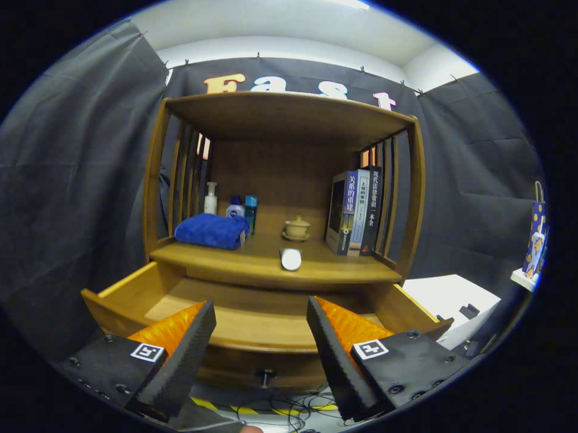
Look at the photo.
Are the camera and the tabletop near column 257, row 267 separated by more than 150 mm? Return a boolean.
True
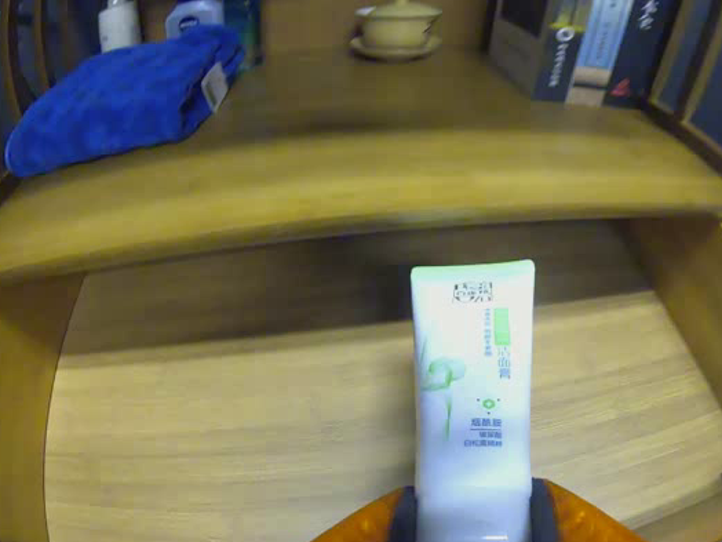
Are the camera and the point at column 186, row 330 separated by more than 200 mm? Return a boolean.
True
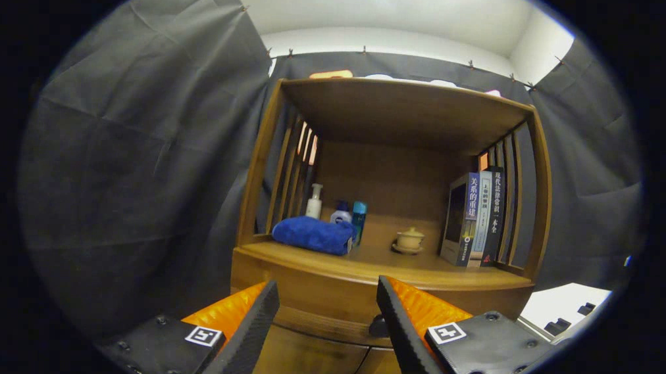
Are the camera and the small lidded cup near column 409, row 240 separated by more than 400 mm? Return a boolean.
True
